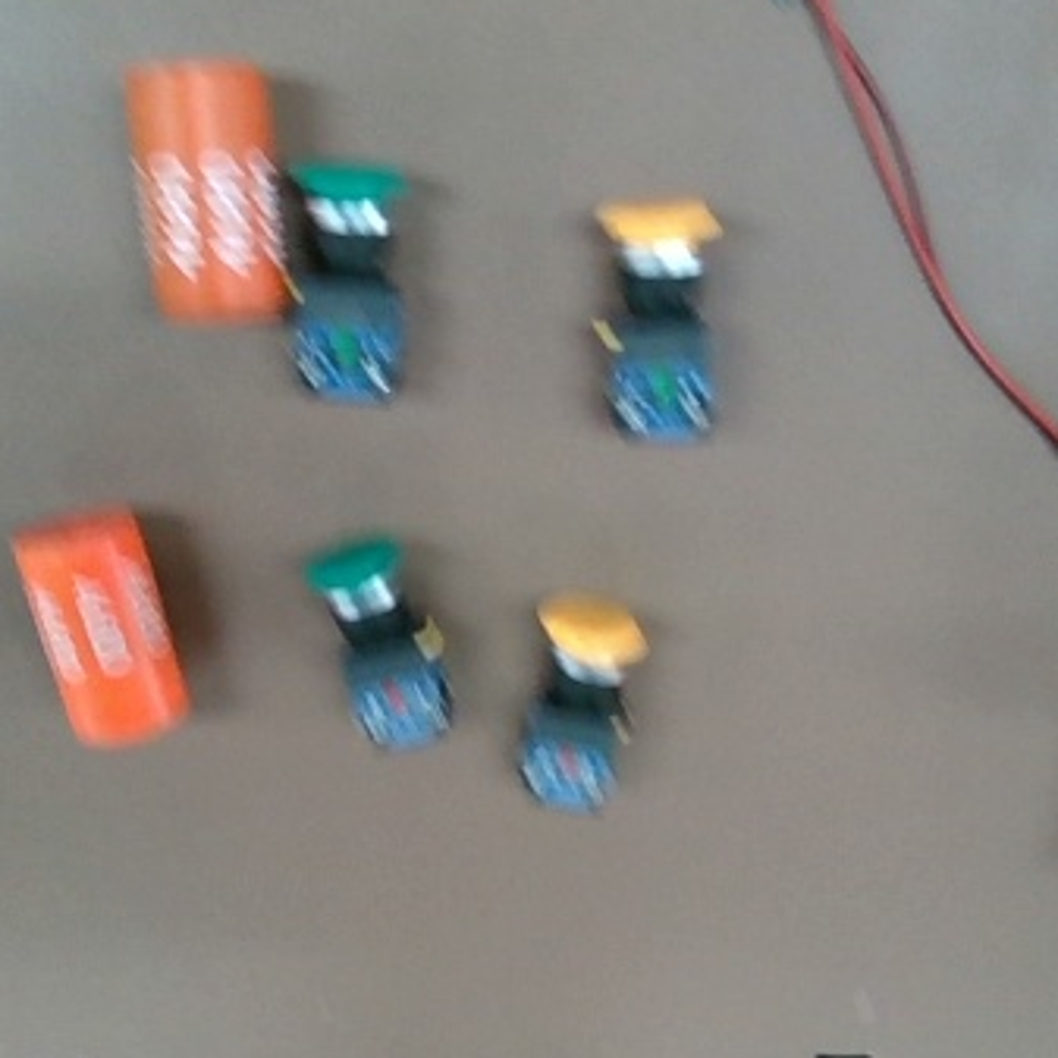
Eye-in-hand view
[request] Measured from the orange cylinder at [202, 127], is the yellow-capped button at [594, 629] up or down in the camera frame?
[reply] down
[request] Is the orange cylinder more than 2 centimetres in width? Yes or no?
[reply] yes
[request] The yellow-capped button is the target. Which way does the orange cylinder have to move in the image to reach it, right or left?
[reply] right
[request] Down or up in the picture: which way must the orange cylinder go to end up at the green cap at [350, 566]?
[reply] down
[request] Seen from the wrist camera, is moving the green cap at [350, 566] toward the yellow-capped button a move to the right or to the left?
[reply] right
